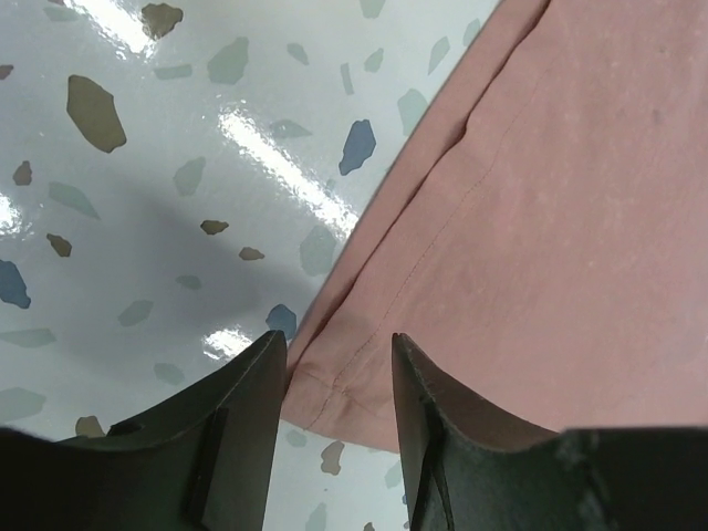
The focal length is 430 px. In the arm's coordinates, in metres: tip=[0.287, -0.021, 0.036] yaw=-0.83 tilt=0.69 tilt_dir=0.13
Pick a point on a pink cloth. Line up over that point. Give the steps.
Pink cloth: at (542, 264)
Going straight down, the gripper lands at: (308, 310)
Error right in the picture ≈ 0.132 m
Error up in the picture ≈ 0.003 m
Picture right, in the arm's axes = (cos(yaw), sin(yaw)) = (cos(-0.83), sin(-0.83)) = (0.675, -0.738)
Picture up, in the arm's axes = (-sin(yaw), cos(yaw)) = (0.738, 0.675)
Move = error right · picture right + error up · picture up = 0.132 · (0.675, -0.738) + 0.003 · (0.738, 0.675) = (0.091, -0.095) m
New position = tip + move = (0.287, -0.021) + (0.091, -0.095) = (0.378, -0.116) m
Distance to move = √(0.091² + (-0.095)²) = 0.132 m
Lined up to begin with (within 0.02 m)? 0.132 ≥ 0.02, so no
